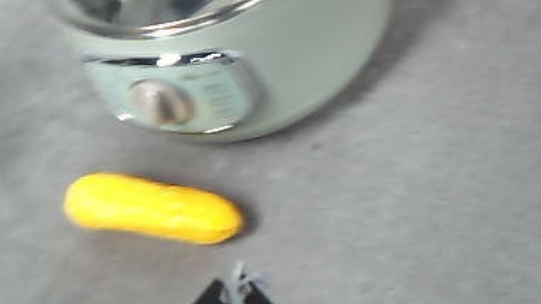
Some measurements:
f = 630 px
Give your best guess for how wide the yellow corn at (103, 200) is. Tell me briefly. The breadth of the yellow corn at (103, 200) is about 35 mm.
